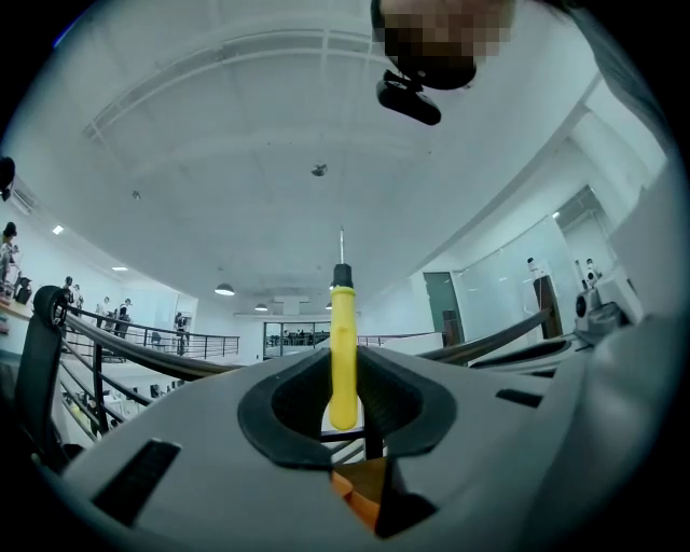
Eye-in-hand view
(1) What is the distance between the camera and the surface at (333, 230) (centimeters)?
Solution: 368.2
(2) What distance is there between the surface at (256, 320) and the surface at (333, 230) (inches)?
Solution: 196.4
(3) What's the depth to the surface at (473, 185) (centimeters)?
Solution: 149.1
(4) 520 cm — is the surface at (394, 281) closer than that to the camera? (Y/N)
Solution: Y
